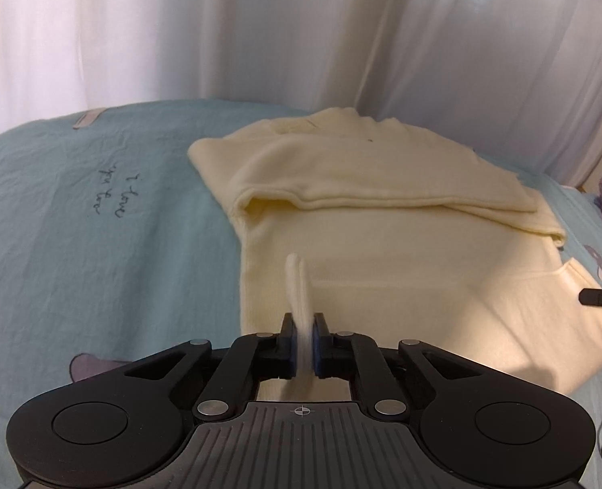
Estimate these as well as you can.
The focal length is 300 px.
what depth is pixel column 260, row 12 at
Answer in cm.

31.9 centimeters.

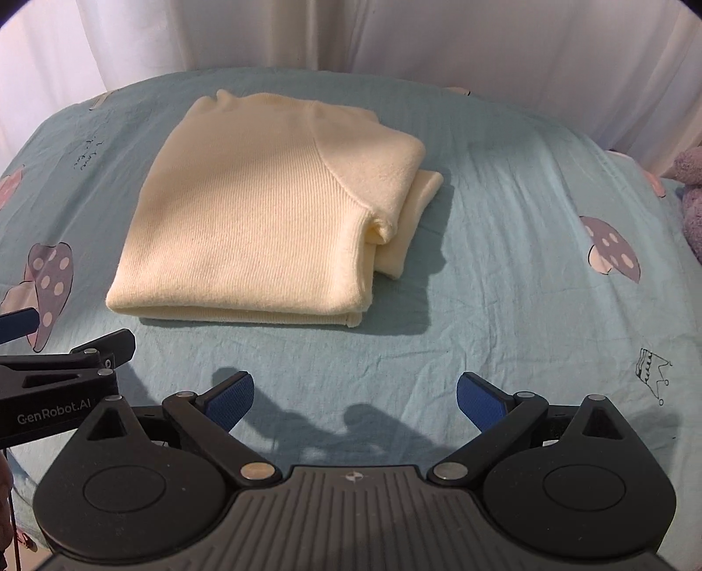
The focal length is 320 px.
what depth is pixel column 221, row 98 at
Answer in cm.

30.6 centimeters.

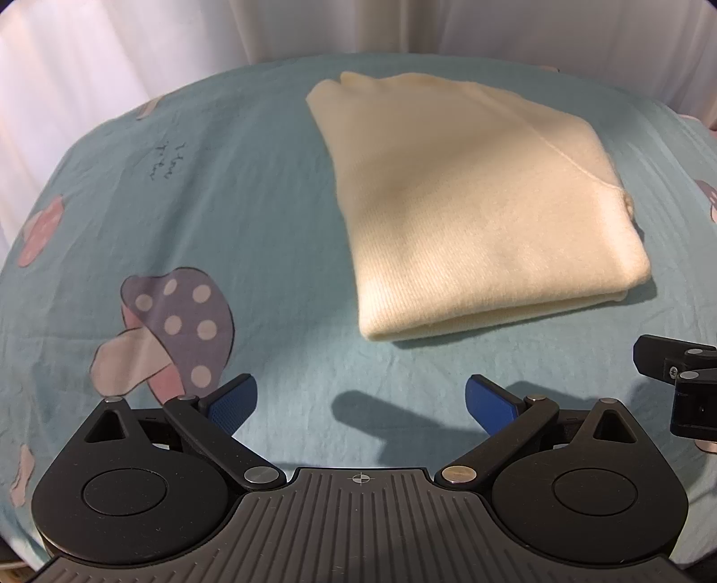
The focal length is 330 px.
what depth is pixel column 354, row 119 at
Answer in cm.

24.3 centimeters.

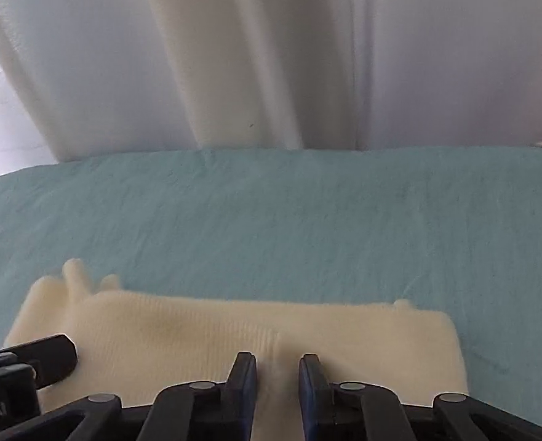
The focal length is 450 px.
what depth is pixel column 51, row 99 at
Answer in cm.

43.6 centimeters.

